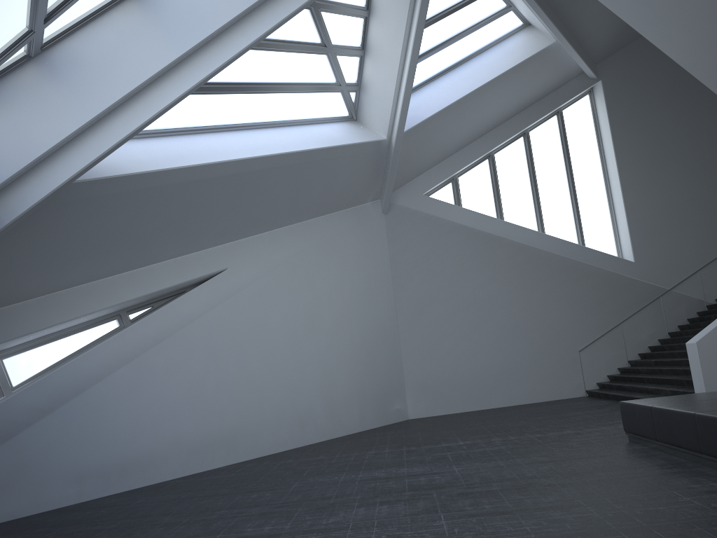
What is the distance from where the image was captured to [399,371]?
16384 millimetres

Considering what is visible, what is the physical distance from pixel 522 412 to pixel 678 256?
8227mm

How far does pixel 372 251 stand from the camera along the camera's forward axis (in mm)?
16349

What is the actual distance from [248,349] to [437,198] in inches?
335

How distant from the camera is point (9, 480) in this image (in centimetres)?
811

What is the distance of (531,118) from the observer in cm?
1879

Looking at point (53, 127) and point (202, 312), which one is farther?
point (202, 312)

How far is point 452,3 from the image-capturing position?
50.1 ft

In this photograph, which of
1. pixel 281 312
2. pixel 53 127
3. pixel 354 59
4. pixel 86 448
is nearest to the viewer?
pixel 53 127

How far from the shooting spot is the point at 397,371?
1629 cm

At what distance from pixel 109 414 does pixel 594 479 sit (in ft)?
22.6

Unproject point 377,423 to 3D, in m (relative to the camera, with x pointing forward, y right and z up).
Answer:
(15.12, 0.45, -3.76)

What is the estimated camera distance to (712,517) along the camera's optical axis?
15.9 ft

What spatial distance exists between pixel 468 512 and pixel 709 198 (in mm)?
17684

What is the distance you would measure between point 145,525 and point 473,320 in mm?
11852

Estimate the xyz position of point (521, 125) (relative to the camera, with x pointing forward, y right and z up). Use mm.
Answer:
(18661, 4893, 4303)

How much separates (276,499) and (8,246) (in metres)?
4.88

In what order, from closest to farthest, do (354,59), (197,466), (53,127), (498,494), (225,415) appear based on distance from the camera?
(498,494) < (53,127) < (197,466) < (225,415) < (354,59)

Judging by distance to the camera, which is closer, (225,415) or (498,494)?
(498,494)

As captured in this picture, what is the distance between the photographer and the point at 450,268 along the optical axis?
17.3 m

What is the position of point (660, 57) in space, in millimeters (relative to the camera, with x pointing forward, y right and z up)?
(20248, 9852, 6884)

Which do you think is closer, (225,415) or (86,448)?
(86,448)

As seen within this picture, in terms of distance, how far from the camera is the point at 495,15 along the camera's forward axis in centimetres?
1652
